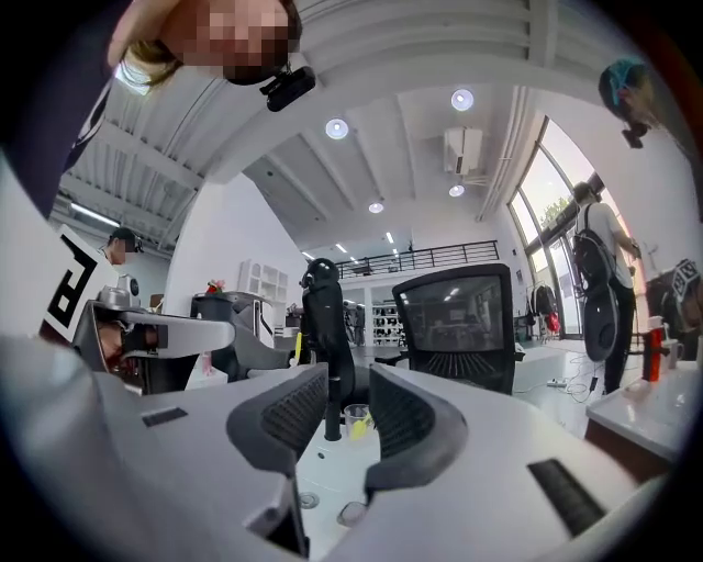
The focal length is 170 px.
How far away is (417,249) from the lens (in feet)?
19.405

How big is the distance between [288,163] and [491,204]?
715.3 cm

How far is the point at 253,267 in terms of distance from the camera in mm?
2631

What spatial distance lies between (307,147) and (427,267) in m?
5.670

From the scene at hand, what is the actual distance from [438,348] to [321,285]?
0.615 metres

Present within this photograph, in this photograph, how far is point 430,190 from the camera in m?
5.629

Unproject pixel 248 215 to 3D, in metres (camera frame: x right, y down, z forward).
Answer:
(-1.873, -1.289, 2.724)

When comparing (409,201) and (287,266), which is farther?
(409,201)

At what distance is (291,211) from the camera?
678.2cm

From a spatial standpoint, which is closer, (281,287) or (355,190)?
(281,287)

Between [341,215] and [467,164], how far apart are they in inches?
200.85

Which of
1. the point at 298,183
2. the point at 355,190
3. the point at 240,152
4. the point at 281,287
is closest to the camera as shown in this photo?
the point at 240,152

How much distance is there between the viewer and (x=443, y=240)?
5664 millimetres

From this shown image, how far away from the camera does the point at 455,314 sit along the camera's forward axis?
567 millimetres

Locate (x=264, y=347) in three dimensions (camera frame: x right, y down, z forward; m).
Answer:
(-0.503, 0.379, 0.897)

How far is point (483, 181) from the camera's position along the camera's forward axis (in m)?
4.035

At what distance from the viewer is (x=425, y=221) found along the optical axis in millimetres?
5911

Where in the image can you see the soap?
(352, 512)
